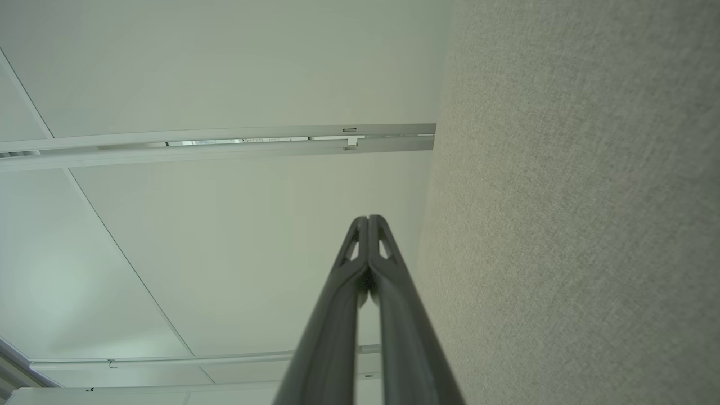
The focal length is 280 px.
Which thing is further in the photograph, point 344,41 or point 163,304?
point 163,304

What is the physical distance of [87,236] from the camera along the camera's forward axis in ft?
2.564

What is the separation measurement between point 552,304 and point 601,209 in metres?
0.070

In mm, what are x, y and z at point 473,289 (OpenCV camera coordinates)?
(114, 89, 276)

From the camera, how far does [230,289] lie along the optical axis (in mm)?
959

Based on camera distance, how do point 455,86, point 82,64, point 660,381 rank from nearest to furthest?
point 660,381, point 455,86, point 82,64

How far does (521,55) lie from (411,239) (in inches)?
29.70

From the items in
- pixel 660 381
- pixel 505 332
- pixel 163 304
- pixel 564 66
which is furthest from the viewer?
pixel 163 304

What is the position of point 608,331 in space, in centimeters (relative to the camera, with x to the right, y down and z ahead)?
(12.7, 6.7, 13.6)

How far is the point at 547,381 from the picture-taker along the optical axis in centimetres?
17.8

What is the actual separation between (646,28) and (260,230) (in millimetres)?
854

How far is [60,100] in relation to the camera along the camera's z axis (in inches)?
23.49

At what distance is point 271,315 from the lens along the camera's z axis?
3.477 feet

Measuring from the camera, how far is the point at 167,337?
3.500 feet

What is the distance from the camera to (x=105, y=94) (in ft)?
1.968

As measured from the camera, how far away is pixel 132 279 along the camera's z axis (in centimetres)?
88.4

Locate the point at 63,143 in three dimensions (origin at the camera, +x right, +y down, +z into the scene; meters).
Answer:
(-0.725, -0.139, 0.646)

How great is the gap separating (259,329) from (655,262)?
1.223 meters

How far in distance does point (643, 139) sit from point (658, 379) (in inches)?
4.18

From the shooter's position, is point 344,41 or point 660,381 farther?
point 344,41

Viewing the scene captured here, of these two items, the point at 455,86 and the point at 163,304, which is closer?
the point at 455,86

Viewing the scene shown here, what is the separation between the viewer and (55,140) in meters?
0.639

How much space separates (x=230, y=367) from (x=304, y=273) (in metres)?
0.677
